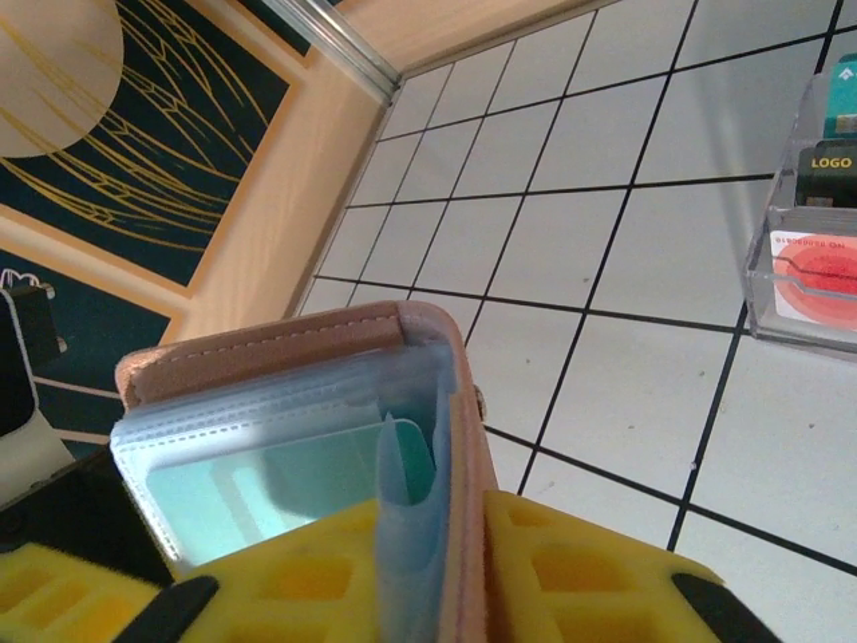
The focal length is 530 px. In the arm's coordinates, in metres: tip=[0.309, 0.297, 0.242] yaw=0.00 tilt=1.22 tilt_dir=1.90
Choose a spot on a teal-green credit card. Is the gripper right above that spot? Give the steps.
Teal-green credit card: at (295, 474)
Spot straight below the gripper: (788, 630)
Gap right in the picture ~ -0.019 m
Gap up in the picture ~ 0.009 m
Picture right, in the arm's axes = (cos(yaw), sin(yaw)) = (cos(0.00), sin(0.00)) = (1.000, 0.000)
Picture up, in the arm's axes = (-sin(yaw), cos(yaw)) = (0.000, 1.000)
Move = gap right * picture right + gap up * picture up = -0.019 * (1.000, 0.000) + 0.009 * (0.000, 1.000) = (-0.019, 0.009) m
Target = tip + move = (0.309, 0.297) + (-0.019, 0.009) = (0.290, 0.306) m
Distance to move = sqrt((-0.019)**2 + 0.009**2) = 0.021 m
Lined up (within 0.02 m)? 0.021 >= 0.02, so no
